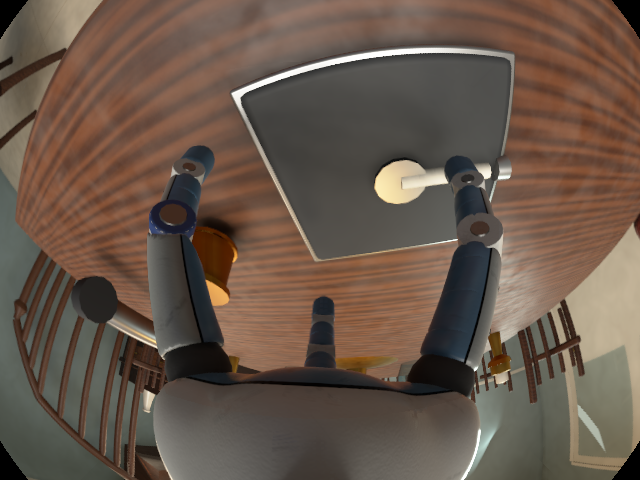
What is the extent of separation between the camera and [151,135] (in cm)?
14.5

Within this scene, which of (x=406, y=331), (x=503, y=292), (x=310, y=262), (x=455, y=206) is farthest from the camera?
(x=406, y=331)

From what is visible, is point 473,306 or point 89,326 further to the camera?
point 89,326

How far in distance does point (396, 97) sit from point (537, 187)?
20.8 cm

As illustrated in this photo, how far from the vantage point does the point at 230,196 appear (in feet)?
0.66

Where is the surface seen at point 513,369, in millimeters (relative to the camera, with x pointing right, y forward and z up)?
(2954, 2172, -1977)

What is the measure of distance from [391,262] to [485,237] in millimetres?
225

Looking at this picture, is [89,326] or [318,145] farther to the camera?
[89,326]

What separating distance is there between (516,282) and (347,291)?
1.185ft

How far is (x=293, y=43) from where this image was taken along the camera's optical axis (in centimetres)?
10.2

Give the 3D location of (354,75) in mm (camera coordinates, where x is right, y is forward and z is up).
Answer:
(19, 101, 90)

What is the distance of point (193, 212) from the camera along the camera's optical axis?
0.07 metres

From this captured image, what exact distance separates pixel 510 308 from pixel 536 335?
351.7 cm

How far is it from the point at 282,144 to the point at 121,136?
0.539 ft

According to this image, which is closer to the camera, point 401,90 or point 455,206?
point 455,206

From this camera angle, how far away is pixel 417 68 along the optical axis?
9.3 centimetres

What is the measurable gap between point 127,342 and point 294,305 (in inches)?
150.70

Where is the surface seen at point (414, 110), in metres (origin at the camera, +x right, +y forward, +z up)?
(0.057, 0.114, 0.078)

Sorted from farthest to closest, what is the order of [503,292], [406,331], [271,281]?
[406,331]
[503,292]
[271,281]

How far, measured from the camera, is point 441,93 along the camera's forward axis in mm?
103

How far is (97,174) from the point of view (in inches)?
6.57

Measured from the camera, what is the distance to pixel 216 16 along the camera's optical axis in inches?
3.21

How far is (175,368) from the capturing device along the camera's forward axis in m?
0.04
